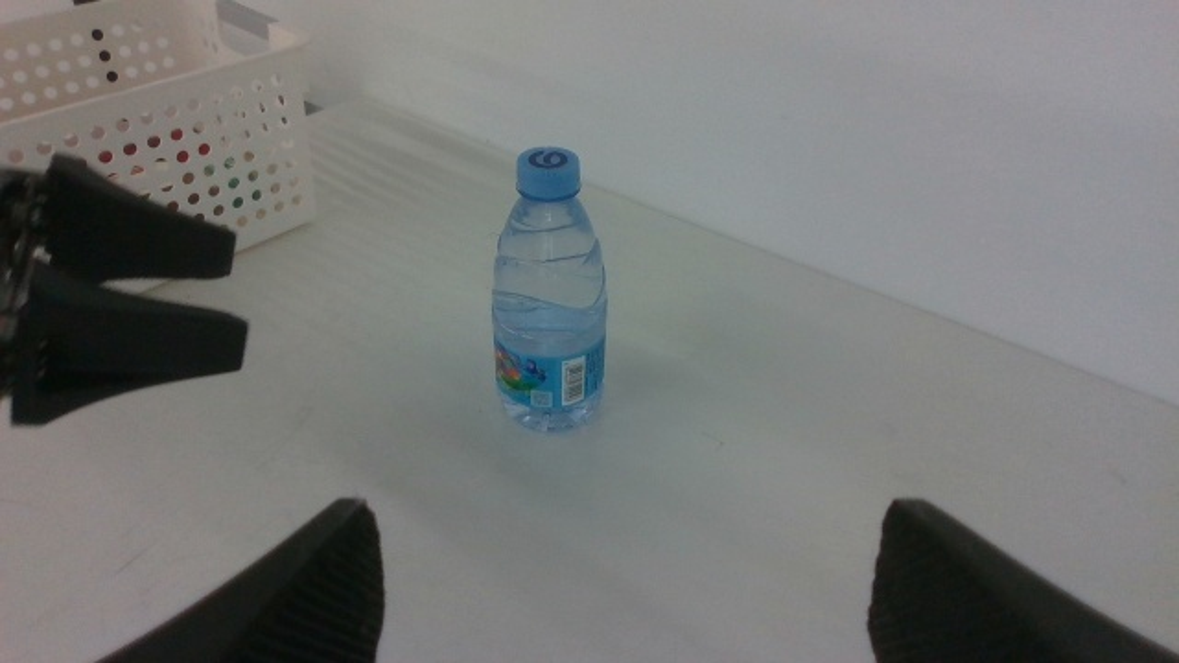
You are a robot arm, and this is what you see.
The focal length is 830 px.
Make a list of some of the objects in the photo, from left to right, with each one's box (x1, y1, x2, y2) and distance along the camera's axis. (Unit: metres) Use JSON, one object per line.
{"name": "white plastic basket", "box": [0, 0, 313, 249], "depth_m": 0.525}
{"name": "blue plastic water bottle", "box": [492, 147, 608, 431], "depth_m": 0.435}

